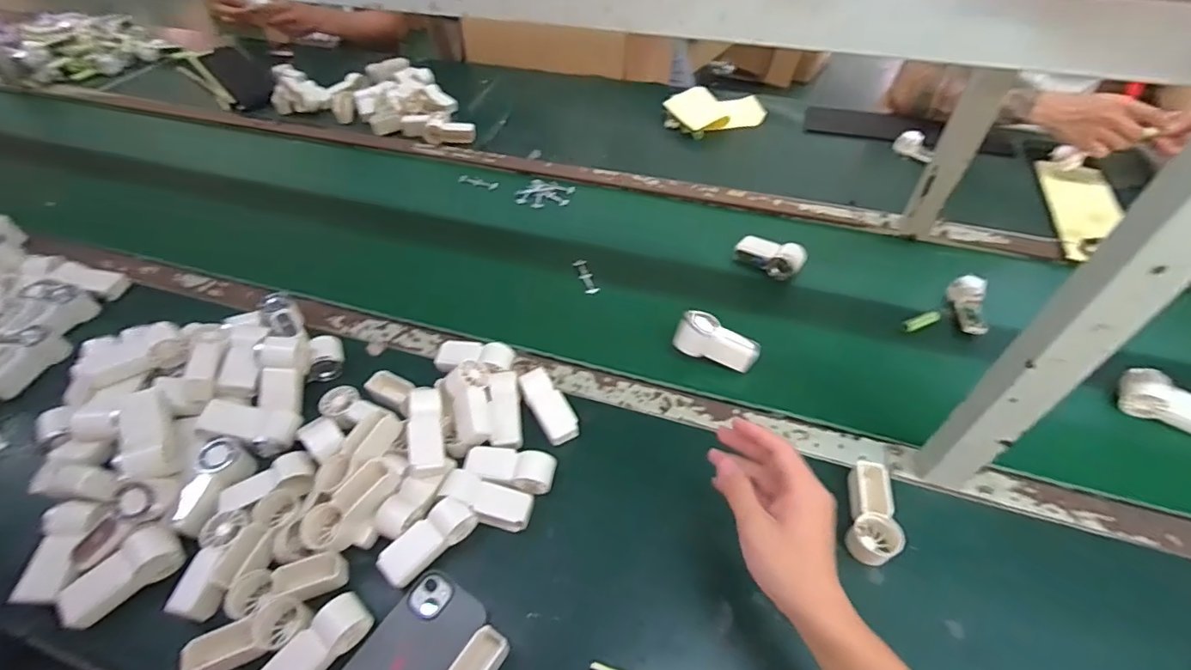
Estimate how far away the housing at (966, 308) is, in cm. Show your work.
Edge pixels: (967, 274), (967, 334)
Physical size ≈ 8.2 cm
Size in the image = 334 - 274 = 60 px
Focal length ≈ 530 px
Distance from the camera = focal length · physical size / size in the image = 530 · 8.2 / 60 = 72.4 cm
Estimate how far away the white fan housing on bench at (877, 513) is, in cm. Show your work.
Edge pixels: (875, 462), (874, 566)
Physical size ≈ 10.2 cm
Size in the image = √((875 - 874)² + (566 - 462)²) = 104 px
Distance from the camera = focal length · physical size / size in the image = 530 · 10.2 / 104 = 52.0 cm
